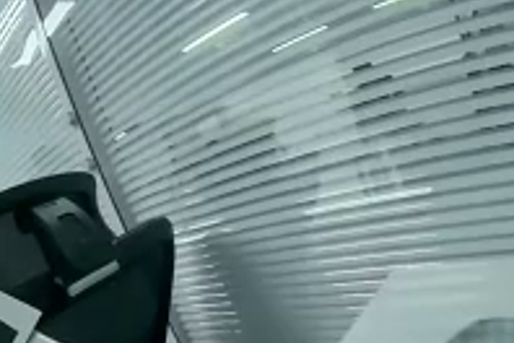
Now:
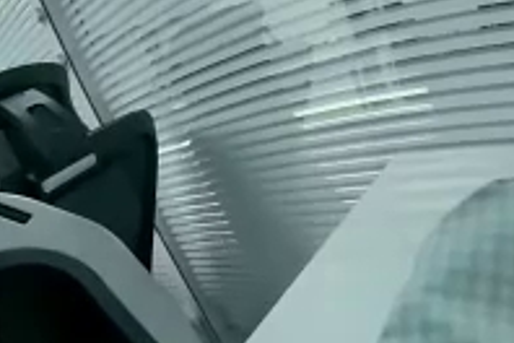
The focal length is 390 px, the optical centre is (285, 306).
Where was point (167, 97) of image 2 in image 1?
[184, 192]
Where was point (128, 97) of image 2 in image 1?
[147, 190]
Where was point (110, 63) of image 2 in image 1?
[130, 155]
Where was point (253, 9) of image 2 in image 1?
[266, 111]
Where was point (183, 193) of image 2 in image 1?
[193, 283]
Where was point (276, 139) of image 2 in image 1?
[285, 235]
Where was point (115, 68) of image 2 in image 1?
[135, 160]
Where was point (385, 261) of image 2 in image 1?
out of view
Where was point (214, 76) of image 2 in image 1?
[228, 172]
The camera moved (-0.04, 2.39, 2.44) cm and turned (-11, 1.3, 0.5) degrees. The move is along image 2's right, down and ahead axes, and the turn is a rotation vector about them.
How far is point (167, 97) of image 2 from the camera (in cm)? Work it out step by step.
In image 1: (184, 192)
Lens distortion: too large to triangulate
Depth ≈ 66.1 cm
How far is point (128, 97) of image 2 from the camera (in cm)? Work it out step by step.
In image 1: (147, 190)
Lens distortion: too large to triangulate
Depth ≈ 70.2 cm
